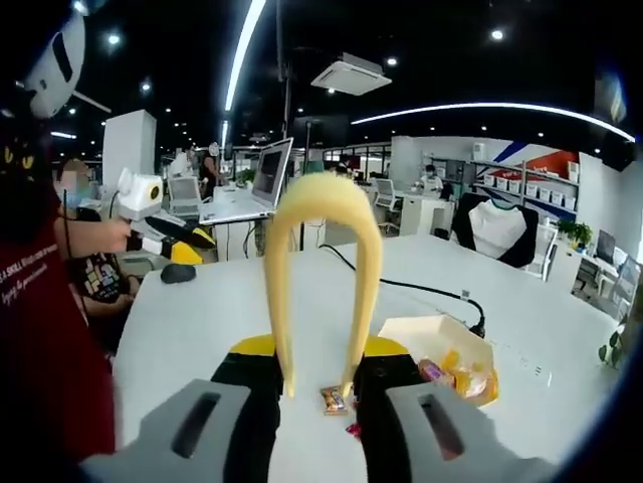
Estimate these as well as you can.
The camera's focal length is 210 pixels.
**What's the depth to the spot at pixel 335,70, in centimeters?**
218.3

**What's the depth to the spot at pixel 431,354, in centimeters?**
25.9

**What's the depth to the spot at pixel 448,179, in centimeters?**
302.7

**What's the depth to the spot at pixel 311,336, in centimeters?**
31.7

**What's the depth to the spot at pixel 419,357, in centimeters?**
25.4

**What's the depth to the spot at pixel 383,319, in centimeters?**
36.1

